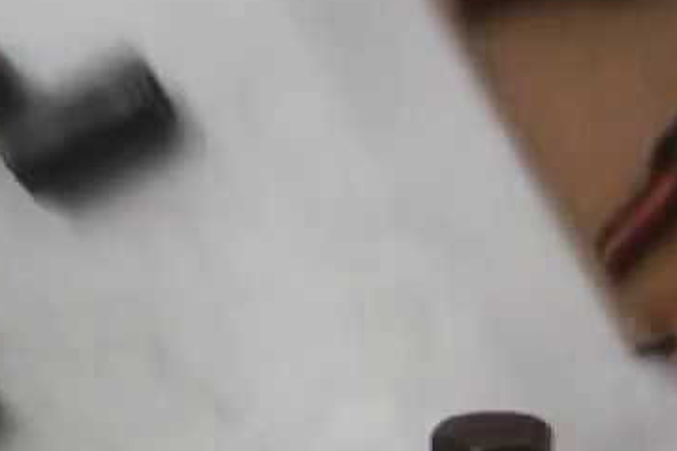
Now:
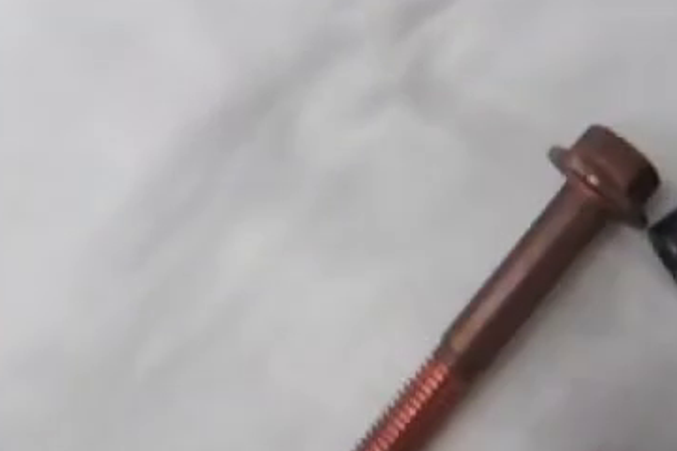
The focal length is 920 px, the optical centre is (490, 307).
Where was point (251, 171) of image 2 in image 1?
out of view
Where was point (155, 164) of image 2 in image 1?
out of view
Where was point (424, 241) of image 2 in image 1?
out of view
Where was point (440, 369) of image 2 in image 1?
out of view
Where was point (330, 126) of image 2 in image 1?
out of view
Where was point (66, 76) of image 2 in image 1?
out of view
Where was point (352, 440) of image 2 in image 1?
out of view
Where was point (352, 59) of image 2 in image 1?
out of view
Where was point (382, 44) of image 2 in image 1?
out of view
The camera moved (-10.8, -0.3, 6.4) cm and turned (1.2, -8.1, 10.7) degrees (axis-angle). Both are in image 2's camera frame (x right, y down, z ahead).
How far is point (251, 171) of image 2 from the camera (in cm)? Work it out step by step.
Match in image 1: out of view, so can't triangulate
Estimated depth ≈ 17.1 cm
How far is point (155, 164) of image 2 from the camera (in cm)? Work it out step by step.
Match in image 1: out of view, so can't triangulate
Estimated depth ≈ 17.4 cm
